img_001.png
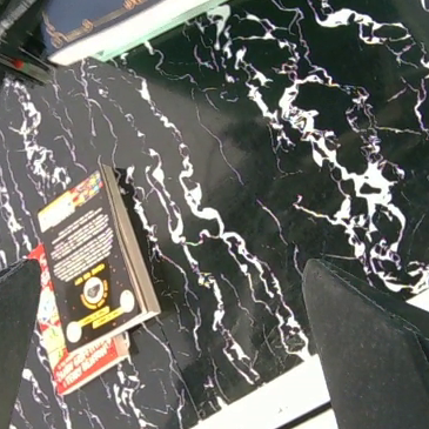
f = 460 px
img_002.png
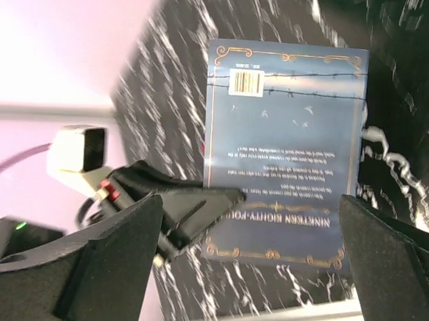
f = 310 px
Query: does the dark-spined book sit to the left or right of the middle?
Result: right
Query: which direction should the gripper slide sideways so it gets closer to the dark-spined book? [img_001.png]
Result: left
